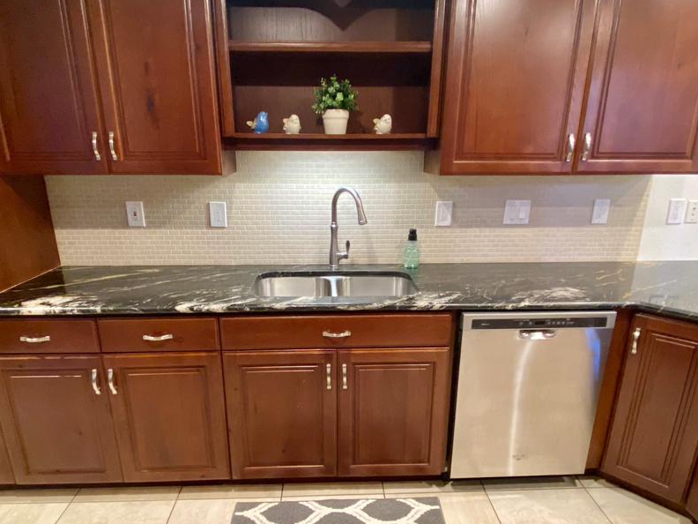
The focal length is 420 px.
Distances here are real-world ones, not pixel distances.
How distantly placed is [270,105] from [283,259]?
712mm

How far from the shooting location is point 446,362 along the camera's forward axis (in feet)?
5.44

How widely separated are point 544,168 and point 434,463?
131cm

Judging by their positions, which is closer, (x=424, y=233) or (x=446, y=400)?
(x=446, y=400)

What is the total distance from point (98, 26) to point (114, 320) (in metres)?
1.06

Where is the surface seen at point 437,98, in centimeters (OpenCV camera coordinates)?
(35, -64, 171)

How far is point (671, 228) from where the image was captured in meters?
2.14

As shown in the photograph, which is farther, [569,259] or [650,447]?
[569,259]

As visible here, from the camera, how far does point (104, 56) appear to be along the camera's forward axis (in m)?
1.57

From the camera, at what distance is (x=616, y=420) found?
1740 millimetres

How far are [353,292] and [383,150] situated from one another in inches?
26.4

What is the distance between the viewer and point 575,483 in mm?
1871

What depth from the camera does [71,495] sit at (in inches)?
69.4

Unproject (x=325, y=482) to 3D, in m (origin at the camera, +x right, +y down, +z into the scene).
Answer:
(-0.11, 0.98, 1.85)

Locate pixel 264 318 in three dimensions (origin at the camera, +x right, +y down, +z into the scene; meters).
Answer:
(-0.32, 0.21, 1.58)

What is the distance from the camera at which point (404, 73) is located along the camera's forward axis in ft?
6.29

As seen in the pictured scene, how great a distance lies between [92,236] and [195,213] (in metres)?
0.51

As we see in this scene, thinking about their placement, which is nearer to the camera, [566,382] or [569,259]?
[566,382]

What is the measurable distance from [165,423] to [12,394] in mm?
586

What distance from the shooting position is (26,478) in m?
1.71

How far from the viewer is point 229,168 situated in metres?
1.86
